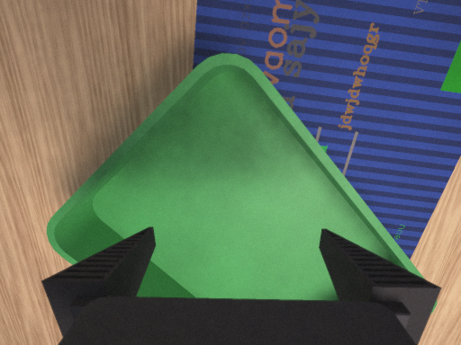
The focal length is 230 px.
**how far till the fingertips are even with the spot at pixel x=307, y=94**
about 7.5 centimetres

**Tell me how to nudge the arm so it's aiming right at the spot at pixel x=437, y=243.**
right: 20.5 centimetres; down: 5.7 centimetres

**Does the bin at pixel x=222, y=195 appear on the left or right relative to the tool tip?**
left

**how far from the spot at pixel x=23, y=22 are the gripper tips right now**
about 22.8 centimetres

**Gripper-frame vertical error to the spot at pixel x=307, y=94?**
up: 8.6 centimetres

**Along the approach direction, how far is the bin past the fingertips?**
about 7.1 centimetres

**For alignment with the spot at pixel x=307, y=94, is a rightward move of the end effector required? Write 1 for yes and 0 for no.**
1

